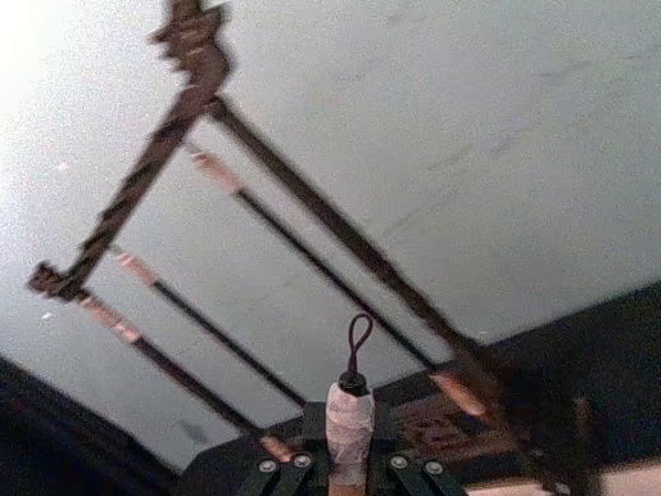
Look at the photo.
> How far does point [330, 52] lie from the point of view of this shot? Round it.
37 centimetres
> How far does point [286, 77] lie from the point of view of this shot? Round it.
40 centimetres
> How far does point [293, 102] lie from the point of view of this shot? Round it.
41 centimetres
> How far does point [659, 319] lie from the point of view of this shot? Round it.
37 centimetres
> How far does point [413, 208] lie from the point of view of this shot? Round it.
44 centimetres
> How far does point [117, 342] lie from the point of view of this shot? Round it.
78 centimetres
